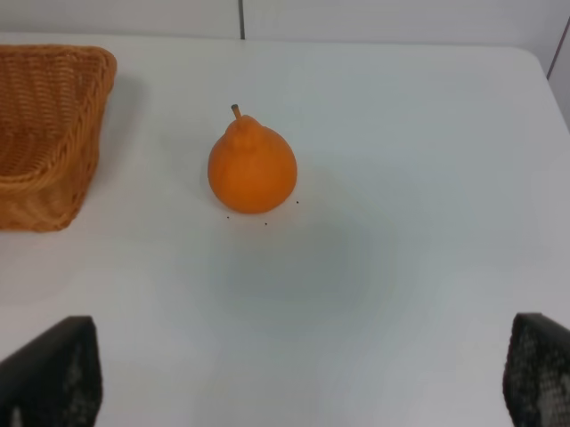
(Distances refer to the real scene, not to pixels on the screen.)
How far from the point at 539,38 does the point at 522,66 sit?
59 mm

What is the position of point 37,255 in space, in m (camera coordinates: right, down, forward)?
(-0.218, 0.036, 0.480)

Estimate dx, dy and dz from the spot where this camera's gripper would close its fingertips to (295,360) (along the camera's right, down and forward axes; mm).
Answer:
(4, 82, 293)

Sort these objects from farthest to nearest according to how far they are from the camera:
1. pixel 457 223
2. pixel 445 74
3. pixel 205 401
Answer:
pixel 445 74
pixel 457 223
pixel 205 401

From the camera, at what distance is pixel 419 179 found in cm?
53.5

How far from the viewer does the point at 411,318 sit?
0.436 meters

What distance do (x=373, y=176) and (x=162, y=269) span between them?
0.222 m

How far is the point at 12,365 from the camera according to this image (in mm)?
97

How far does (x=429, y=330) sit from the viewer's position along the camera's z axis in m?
0.428

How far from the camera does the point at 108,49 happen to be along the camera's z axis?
0.692 metres

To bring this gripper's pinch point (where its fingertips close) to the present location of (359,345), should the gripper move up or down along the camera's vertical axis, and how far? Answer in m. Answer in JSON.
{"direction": "down", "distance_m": 0.072}

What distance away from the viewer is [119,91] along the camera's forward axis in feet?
2.082

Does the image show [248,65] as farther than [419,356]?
Yes

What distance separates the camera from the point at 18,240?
0.491m

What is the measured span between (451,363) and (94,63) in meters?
0.414

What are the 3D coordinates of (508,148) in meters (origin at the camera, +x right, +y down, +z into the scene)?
(0.228, -0.068, 0.563)

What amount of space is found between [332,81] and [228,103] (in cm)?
12.8

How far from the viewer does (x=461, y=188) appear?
1.728 feet

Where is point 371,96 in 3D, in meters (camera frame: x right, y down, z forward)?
(0.097, -0.135, 0.625)

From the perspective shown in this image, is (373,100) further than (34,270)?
Yes

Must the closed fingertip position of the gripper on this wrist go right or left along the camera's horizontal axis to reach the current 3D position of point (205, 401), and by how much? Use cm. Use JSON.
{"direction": "left", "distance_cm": 6.1}

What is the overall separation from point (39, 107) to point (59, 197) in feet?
0.490

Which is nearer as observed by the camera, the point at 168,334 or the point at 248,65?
the point at 168,334

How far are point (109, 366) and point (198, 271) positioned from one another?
10.2cm

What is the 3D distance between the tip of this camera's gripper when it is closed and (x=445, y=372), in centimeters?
32.1

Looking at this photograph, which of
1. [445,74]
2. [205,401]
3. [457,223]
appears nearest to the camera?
[205,401]

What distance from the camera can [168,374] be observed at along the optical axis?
1.337ft
